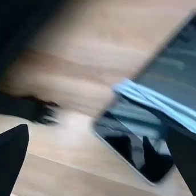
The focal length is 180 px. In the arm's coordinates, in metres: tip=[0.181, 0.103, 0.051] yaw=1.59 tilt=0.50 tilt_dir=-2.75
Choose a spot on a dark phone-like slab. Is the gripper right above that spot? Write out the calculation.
Dark phone-like slab: pixel (173, 96)
Going straight down, the gripper lands at: (107, 129)
Gap right in the image ≈ 0.062 m
Gap up in the image ≈ 0.030 m
Image right, in the arm's axes = (cos(yaw), sin(yaw)) = (cos(1.59), sin(1.59)) = (-0.019, 1.000)
Image up, in the arm's axes = (-sin(yaw), cos(yaw)) = (-1.000, -0.019)
Move = gap right · image right + gap up · image up = 0.062 · (-0.019, 1.000) + 0.030 · (-1.000, -0.019) = (-0.031, 0.061) m
Goal = tip + move = (0.181, 0.103) + (-0.031, 0.061) = (0.150, 0.164) m
Length of the move = √((-0.031)² + 0.061²) = 0.068 m
Lined up (within 0.02 m)? 0.068 ≥ 0.02, so no
